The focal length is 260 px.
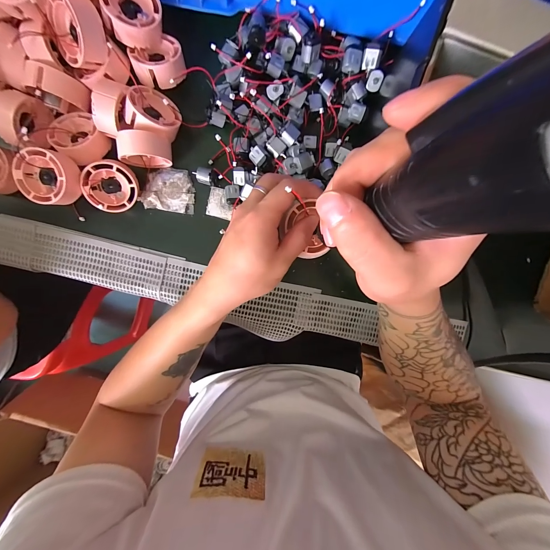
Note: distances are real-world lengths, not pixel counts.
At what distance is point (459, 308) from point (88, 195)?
505 mm

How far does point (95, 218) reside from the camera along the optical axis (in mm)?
326

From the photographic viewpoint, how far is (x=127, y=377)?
287mm

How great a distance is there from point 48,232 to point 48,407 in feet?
2.612

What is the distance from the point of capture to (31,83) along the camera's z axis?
259 millimetres

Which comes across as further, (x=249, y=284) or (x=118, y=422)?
(x=118, y=422)

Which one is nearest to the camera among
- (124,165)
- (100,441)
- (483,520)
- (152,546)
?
(152,546)

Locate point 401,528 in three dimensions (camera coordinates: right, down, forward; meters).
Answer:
(0.097, 0.194, 0.194)

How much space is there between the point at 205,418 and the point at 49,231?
1.046 feet

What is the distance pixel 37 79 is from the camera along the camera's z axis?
0.257 meters

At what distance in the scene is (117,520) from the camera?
19.4 centimetres

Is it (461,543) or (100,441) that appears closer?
(461,543)

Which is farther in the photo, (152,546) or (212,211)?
(212,211)

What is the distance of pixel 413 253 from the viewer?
0.410ft

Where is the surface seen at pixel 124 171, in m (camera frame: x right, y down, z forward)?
(-0.171, -0.117, 0.292)

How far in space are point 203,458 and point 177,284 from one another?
0.198 metres

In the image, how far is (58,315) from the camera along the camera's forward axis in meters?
0.535

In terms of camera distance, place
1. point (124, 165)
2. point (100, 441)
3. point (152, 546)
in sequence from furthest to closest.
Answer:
point (124, 165) → point (100, 441) → point (152, 546)

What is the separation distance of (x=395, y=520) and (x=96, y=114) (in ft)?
1.511

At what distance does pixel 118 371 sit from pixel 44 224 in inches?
8.23

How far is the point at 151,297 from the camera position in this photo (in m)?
0.340

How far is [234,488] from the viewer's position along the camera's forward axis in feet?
0.688

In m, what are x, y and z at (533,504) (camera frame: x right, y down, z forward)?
(0.206, 0.183, 0.201)
